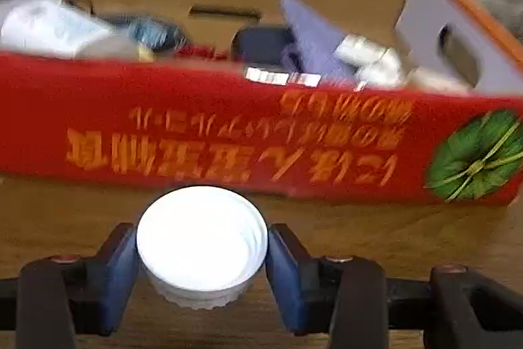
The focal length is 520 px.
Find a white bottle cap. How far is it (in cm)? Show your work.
Location: (202, 245)
Endpoints: (137, 248), (267, 248)
Size in the image = 267 − 137 = 130 px
Actual size ≈ 3.4 cm
Depth = focal length × actual size / size in the image = 520 × 3.4 / 130 = 13.6 cm
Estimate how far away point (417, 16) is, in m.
0.392
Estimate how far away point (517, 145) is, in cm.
22.4
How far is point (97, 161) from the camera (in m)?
0.236
